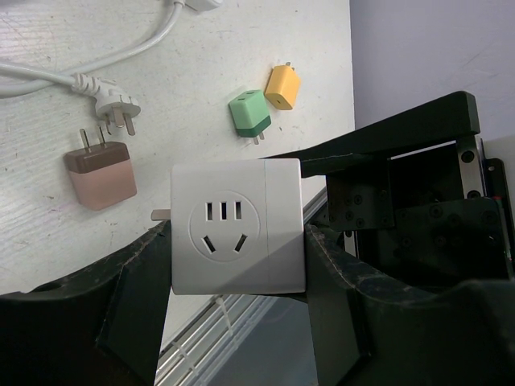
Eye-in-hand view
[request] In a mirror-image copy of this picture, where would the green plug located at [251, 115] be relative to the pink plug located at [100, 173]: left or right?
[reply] Left.
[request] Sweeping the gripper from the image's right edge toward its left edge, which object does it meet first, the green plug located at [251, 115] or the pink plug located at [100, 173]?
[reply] The green plug.
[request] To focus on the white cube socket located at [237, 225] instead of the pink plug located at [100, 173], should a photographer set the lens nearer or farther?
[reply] Nearer.
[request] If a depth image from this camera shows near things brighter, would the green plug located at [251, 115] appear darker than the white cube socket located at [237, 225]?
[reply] Yes.
